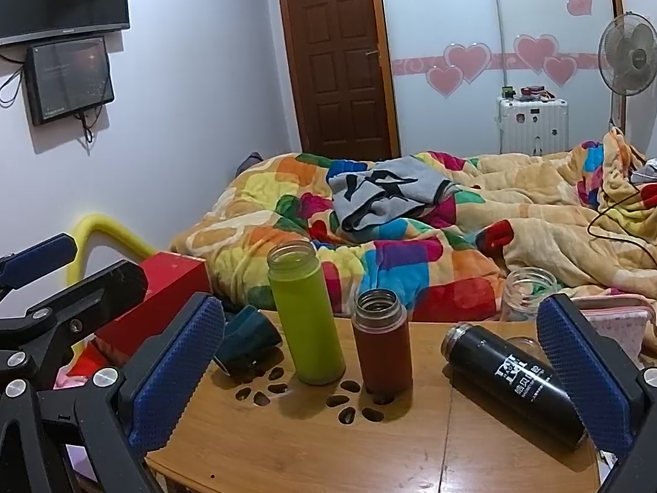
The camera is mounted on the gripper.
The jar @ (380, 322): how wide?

0.056 metres.

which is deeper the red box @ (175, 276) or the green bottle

The red box.

